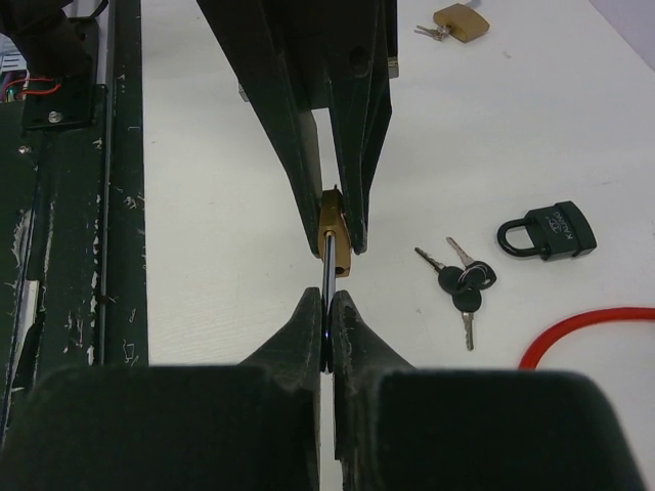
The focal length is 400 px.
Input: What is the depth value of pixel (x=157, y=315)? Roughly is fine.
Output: 35 cm
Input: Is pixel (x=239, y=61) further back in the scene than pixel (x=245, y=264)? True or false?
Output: false
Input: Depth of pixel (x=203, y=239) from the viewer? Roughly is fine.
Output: 39 cm
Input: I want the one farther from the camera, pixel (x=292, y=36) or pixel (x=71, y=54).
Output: pixel (x=71, y=54)
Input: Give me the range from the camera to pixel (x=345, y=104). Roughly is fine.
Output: 15 cm
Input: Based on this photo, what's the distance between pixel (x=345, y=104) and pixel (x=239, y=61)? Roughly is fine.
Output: 4 cm
